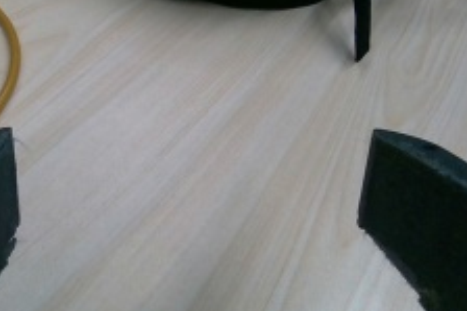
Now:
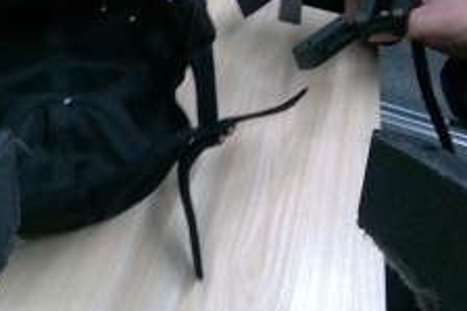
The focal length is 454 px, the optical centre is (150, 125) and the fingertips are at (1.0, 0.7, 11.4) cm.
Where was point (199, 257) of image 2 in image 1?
[363, 42]
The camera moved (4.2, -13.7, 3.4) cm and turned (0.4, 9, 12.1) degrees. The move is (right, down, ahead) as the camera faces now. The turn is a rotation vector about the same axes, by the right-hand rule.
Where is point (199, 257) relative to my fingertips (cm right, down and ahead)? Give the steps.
In image 1: (363, 42)
Lens distortion: small
With the camera's turn undone = (363, 42) rotated by (-0.4, -9, -12.1) degrees = (262, 17)
Disparity in y = 17 - 257 = -240 px
Pixels from centre = 17 - 125 = -108 px
Depth = (focal length · move down - pixels from centre · move ahead) / disparity = (454 · (-13.7) - (-108) · 3.4) / (-240) = (-6219.8 - (-367.2)) / (-240) = -5852.6 / (-240) = 24.4 cm
Right of the camera = (x - centre x) · depth / focal length = (199 - 150) · 24.4 / 454 = 2.6 cm
Down from the camera = (y - centre y) · depth / focal length = (257 - 125) · 24.4 / 454 = 7.1 cm
Offset = (right, down, depth) - fingertips = (2.6, 7.1, 24.4) - (1.0, 0.7, 11.4) = (1.6, 6.4, 13.0) cm
Between the fingers? no
